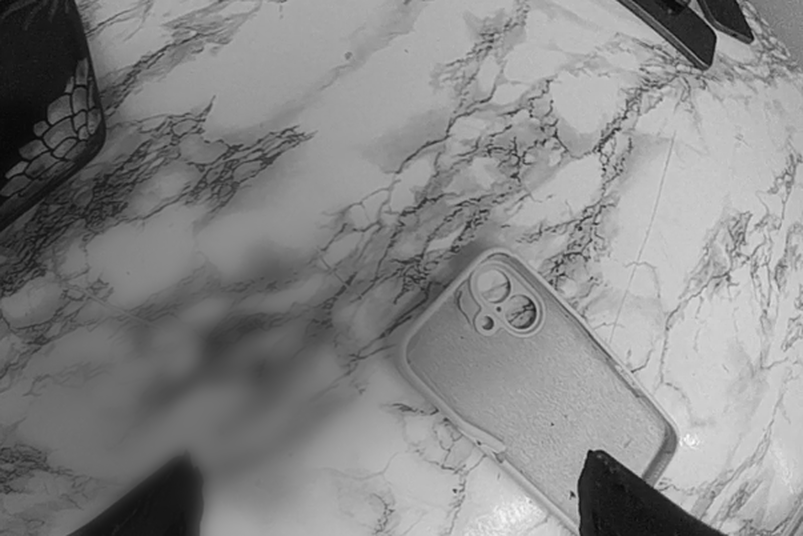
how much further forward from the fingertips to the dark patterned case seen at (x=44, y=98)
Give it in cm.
14.6
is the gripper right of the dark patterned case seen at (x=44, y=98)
Yes.
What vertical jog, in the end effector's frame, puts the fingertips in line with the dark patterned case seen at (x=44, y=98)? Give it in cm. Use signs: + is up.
8.6
